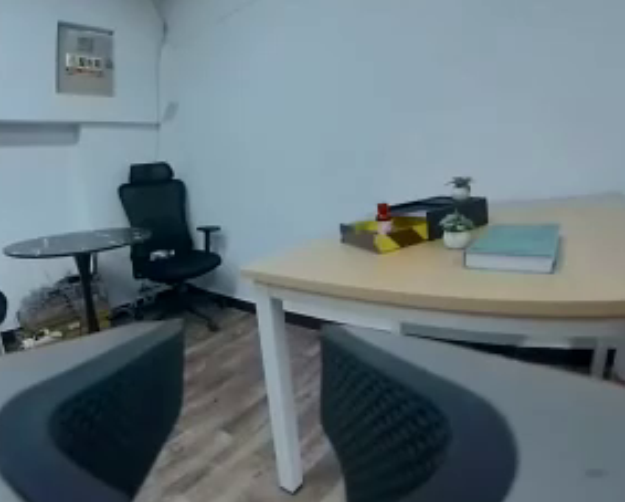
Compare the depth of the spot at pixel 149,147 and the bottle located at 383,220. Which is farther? spot at pixel 149,147
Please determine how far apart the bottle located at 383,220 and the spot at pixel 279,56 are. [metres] 1.41
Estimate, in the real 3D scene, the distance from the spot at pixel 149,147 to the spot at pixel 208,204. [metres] 0.72
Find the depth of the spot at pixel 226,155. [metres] 2.21
